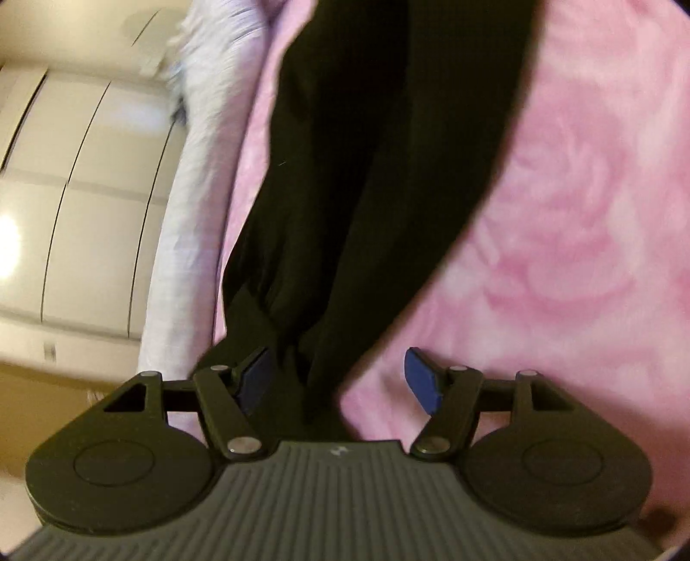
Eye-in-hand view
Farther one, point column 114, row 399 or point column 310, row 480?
Point column 114, row 399 is farther.
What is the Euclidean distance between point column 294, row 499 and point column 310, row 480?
Looks like 0.5 cm.
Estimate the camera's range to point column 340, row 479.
5.1 cm, roughly.
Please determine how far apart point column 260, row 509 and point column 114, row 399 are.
Looks like 6.1 cm.
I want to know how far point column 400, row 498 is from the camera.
Approximately 4.6 cm.
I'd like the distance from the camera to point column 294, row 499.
Maybe 4.6 cm.
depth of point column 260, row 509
Roughly 4.3 cm from the viewpoint.
